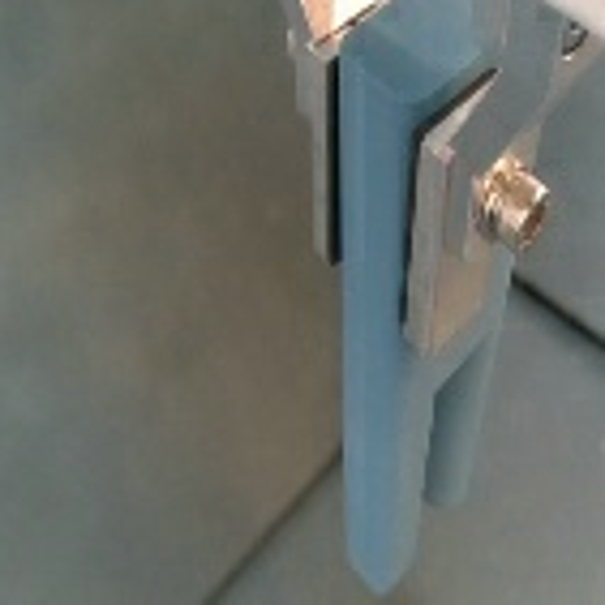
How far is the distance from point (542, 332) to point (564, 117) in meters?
0.096

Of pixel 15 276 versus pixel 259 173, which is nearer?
pixel 15 276

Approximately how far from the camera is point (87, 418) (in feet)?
0.936

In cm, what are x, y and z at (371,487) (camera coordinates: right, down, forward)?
(2.0, 4.1, 19.3)

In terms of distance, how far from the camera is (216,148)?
324 mm

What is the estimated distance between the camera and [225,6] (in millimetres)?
333

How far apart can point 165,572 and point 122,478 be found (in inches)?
1.48

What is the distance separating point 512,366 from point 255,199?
0.162 meters

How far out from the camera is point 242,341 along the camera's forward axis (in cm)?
32.3

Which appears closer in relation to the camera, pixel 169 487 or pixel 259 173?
pixel 169 487

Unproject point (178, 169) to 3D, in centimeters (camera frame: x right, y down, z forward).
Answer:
(-5.5, -4.4, 31.4)

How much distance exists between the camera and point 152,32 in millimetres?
314

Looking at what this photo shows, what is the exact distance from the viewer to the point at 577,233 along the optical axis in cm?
38.6

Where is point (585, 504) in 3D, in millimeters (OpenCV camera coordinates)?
(144, 76, 326)

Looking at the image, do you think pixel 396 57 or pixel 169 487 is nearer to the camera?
pixel 396 57

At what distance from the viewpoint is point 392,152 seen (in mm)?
126

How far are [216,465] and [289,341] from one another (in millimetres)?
59

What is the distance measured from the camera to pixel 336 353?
0.350 metres

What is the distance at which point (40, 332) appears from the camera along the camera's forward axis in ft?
0.918

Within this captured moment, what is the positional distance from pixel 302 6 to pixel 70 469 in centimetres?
20.5

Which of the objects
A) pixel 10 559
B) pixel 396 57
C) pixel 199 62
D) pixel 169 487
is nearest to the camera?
pixel 396 57

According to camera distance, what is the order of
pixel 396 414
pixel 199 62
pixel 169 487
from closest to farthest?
pixel 396 414 < pixel 169 487 < pixel 199 62

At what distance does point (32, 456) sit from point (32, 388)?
21 mm
